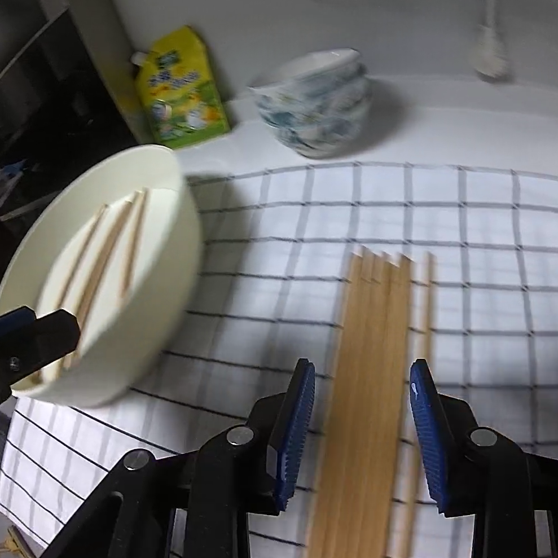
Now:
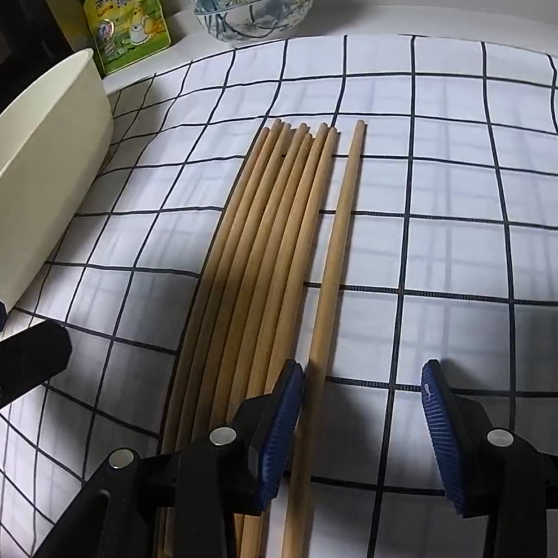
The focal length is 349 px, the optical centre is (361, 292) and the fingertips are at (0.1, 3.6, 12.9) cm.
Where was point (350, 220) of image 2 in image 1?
[430, 336]
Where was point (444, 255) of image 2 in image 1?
[492, 360]
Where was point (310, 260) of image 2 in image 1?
[407, 367]
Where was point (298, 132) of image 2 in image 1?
[383, 261]
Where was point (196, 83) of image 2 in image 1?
[276, 196]
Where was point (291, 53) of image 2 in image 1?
[361, 178]
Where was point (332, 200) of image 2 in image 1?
[416, 321]
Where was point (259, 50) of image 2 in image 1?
[332, 171]
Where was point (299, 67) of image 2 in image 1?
[369, 192]
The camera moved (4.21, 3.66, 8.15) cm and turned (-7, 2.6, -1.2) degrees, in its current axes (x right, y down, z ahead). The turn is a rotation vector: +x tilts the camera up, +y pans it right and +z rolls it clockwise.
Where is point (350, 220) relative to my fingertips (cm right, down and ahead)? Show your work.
Match in image 1: (430, 336)
Lens distortion: small
With the camera's turn undone = (430, 336) rotated by (7, -2.6, 1.2) degrees = (413, 294)
Parallax in y = 294 − 220 = 74 px
Pixels from centre = 294 − 292 = 2 px
Depth = (focal length × move down − pixels from centre × move ahead) / parallax = (349 × 3.66 − 2 × 8.15) / 74 = (1277.34 − 16.3) / 74 = 1261.04 / 74 = 17.0 cm
Right of the camera = (x − centre x) × depth / focal length = (350 − 361) × 17.0 / 349 = -0.5 cm
Down from the camera = (y − centre y) × depth / focal length = (220 − 292) × 17.0 / 349 = -3.5 cm
From the fingertips = (right, down, depth) − fingertips = (-0.5, -3.5, 17.0) − (0.1, 3.6, 12.9) = (-0.6, -7.1, 4.1) cm
Is that point where the fingertips would close? no
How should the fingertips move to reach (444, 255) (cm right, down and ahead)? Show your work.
Match in image 1: (492, 360)
Lens distortion: too large to triangulate
Estimated depth ≈ 14.9 cm
Right of the camera = (x − centre x) × depth / focal length = (444 − 361) × 14.9 / 349 = 3.5 cm
Down from the camera = (y − centre y) × depth / focal length = (255 − 292) × 14.9 / 349 = -1.6 cm
From the fingertips = (right, down, depth) − fingertips = (3.5, -1.6, 14.9) − (0.1, 3.6, 12.9) = (3.4, -5.2, 2.0) cm
Is that point where the fingertips would close? no
